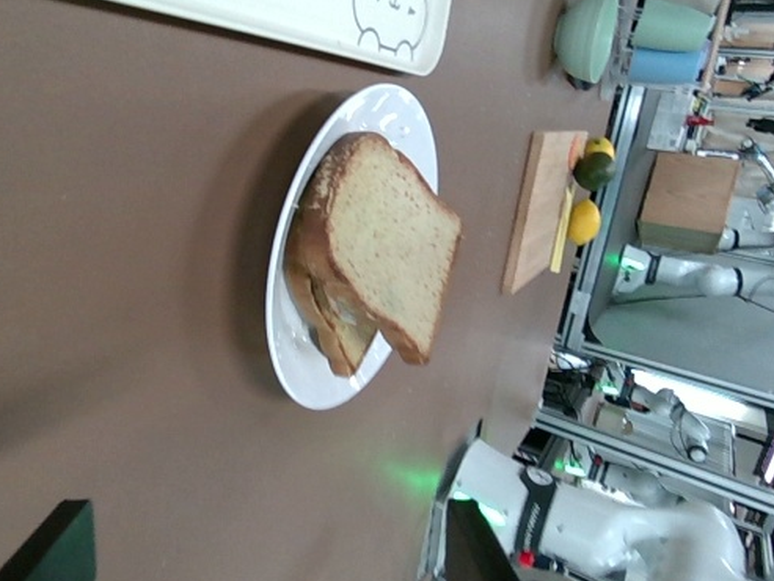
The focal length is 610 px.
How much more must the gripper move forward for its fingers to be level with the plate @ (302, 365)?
Approximately 9.8 inches.
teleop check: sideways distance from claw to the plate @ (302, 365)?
Right 0.2 inches.
